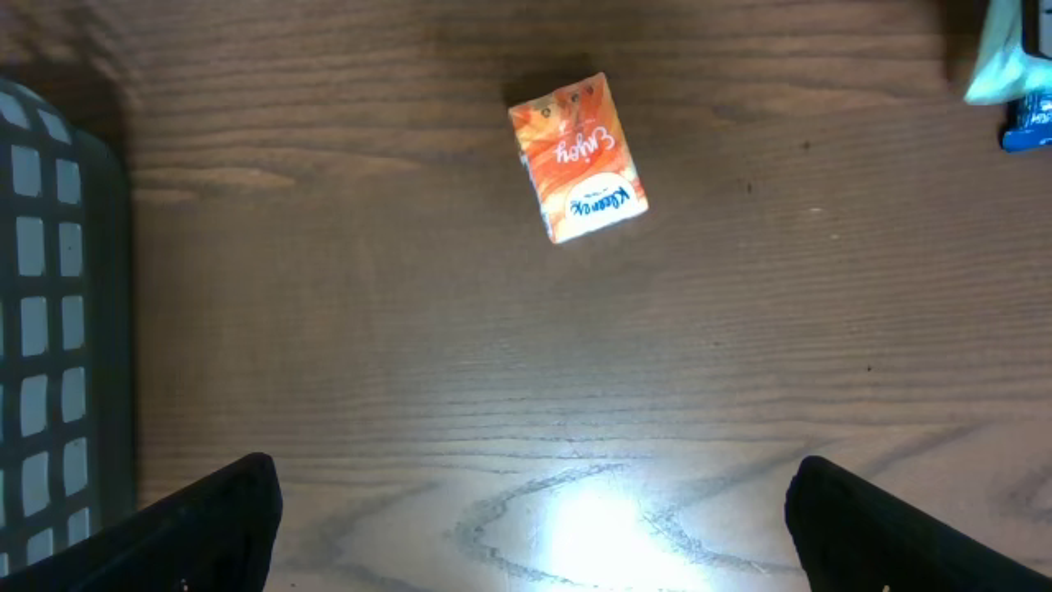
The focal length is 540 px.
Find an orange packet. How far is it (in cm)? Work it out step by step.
Pixel: (567, 124)
Opposite edges: (554, 90), (600, 227)
Size in the image = √((600 - 554)² + (227 - 90)²) = 145 px
Actual size ≈ 7.4 cm
Depth = focal length × actual size / size in the image = 540 × 7.4 / 145 = 27.6 cm
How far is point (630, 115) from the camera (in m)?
0.299
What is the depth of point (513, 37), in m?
0.302
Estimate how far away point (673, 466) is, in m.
0.303
